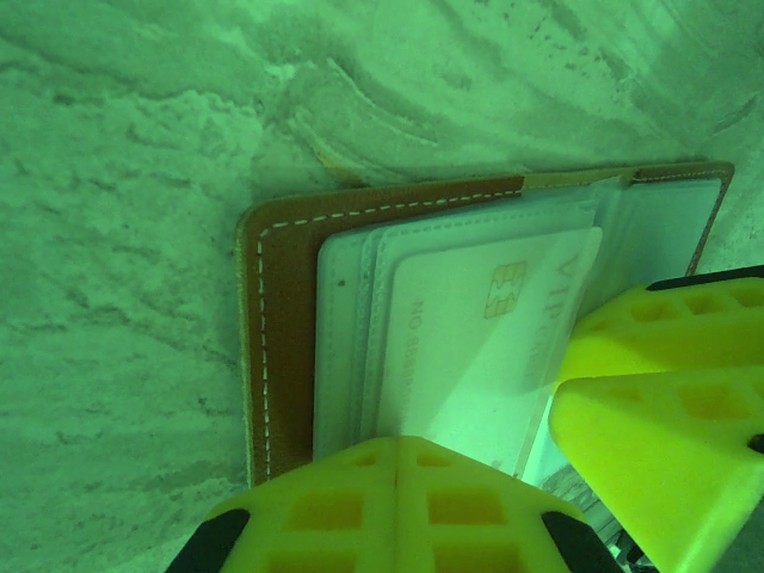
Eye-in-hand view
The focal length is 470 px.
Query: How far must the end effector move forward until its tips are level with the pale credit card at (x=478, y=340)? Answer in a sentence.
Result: Depth-wise, along the approach, the pale credit card at (x=478, y=340) lies in front of the fingers by 0.5 in.
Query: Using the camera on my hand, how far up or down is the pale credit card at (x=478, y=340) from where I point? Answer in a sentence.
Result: In the wrist camera image, the vertical offset of the pale credit card at (x=478, y=340) from the gripper's pointing line is 0.8 in up.
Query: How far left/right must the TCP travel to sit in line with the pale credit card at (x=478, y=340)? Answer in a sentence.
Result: Taken left-right from the claw, the pale credit card at (x=478, y=340) is located 0.7 in to the right.
